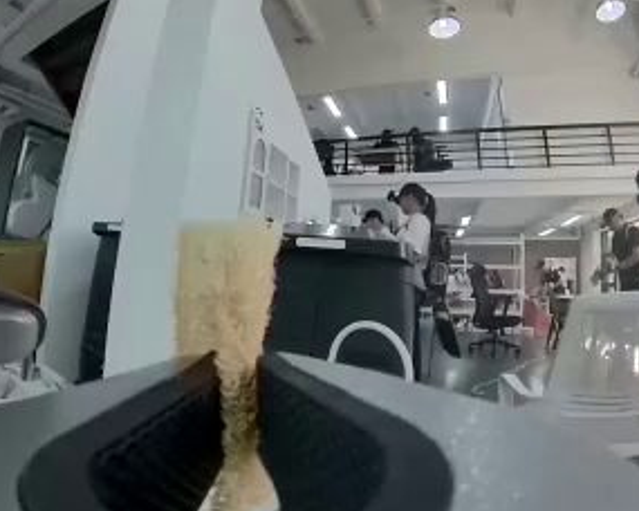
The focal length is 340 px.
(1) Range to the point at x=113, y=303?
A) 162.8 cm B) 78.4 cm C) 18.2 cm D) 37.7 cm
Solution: B)
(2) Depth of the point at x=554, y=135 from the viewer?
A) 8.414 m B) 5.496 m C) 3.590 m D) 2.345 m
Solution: B)
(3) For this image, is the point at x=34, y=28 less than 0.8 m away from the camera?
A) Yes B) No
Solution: B)
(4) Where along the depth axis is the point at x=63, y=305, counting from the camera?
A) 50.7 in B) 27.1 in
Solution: A)
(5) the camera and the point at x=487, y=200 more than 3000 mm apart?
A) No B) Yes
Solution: B)
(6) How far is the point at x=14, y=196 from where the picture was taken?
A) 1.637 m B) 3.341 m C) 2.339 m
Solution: A)
